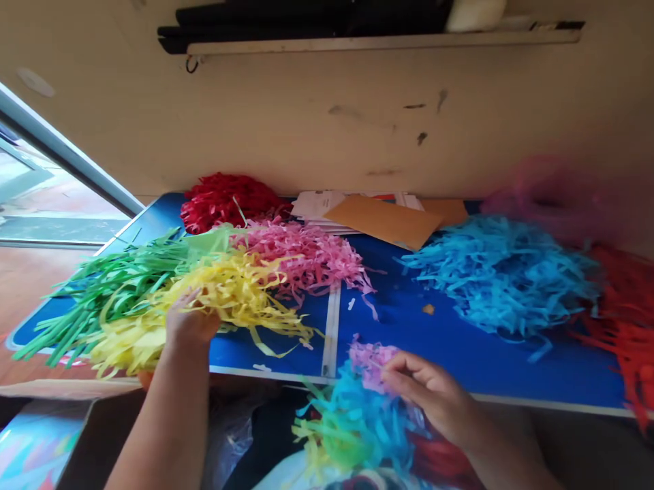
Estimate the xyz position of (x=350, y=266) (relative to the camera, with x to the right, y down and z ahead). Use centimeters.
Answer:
(4.6, 5.7, 43.8)

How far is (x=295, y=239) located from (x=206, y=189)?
0.350 m

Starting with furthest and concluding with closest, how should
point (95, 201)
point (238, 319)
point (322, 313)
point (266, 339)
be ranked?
1. point (95, 201)
2. point (322, 313)
3. point (266, 339)
4. point (238, 319)

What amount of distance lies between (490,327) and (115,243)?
86.1 cm

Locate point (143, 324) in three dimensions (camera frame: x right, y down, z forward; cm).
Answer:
(-32.7, 18.9, 37.0)

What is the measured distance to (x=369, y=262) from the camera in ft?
1.626

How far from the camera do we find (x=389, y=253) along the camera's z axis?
0.505 metres

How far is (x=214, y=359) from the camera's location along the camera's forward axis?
0.353m

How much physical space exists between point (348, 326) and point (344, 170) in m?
0.513

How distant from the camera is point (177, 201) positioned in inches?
25.13

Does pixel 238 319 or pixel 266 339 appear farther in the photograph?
pixel 266 339

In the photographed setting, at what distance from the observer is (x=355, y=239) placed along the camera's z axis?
545 millimetres

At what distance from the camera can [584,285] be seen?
14.33 inches

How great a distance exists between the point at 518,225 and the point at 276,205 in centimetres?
55.9

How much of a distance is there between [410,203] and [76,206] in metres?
2.244

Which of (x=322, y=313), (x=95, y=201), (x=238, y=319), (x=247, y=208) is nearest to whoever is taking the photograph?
(x=238, y=319)

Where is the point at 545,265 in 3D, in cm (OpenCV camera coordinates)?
(37.2, 4.6, 38.2)

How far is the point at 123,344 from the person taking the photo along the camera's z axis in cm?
35.1

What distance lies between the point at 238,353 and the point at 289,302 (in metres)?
0.137

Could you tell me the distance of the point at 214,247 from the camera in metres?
0.407

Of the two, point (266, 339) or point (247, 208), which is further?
point (247, 208)

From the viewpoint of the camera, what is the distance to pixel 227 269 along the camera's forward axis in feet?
1.244

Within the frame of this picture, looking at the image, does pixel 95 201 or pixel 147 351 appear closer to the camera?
pixel 147 351
